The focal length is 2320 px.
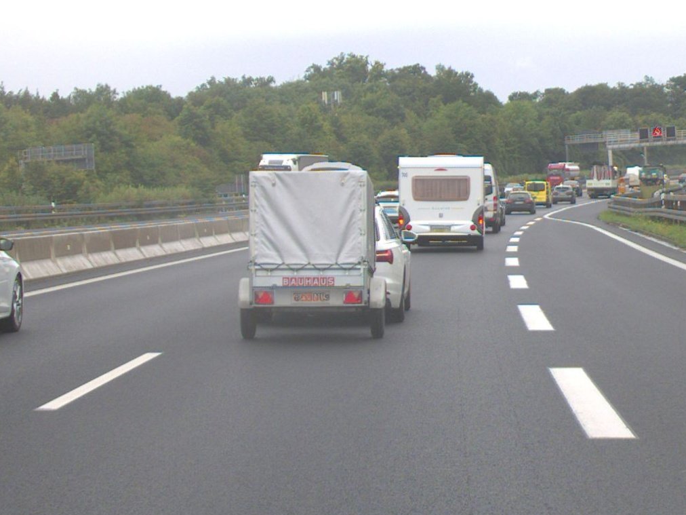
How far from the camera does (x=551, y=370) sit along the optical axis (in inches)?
797

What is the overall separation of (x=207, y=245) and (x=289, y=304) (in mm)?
39135

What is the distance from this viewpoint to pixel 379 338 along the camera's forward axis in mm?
24408

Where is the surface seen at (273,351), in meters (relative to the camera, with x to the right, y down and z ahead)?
(-0.68, 0.92, 23.04)

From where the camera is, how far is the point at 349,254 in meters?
23.8

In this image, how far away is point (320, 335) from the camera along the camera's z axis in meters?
23.8

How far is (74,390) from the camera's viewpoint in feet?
60.9

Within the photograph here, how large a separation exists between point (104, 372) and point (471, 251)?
136ft

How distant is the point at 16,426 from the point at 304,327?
28.1ft

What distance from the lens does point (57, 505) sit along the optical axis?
11610mm

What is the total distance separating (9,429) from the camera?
1549 cm

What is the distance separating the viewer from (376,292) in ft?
78.2

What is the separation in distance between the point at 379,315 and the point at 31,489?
12.5 m

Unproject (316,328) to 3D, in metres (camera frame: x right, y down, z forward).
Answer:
(-0.27, 0.72, 23.80)

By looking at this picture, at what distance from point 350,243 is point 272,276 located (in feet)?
2.84

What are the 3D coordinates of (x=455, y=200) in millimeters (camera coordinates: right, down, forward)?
(2978, -1495, 61263)

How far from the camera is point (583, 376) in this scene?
19.6m
